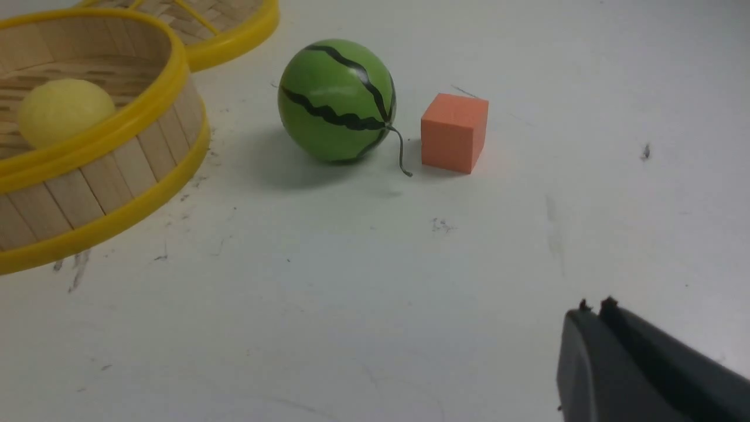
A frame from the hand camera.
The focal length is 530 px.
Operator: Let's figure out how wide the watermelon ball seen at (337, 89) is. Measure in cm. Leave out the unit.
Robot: 7.4
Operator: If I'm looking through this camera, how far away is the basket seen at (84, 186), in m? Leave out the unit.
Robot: 0.296
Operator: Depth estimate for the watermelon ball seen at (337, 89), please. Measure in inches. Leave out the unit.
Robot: 12.4
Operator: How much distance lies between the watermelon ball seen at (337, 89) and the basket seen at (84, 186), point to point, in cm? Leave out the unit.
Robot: 15.1
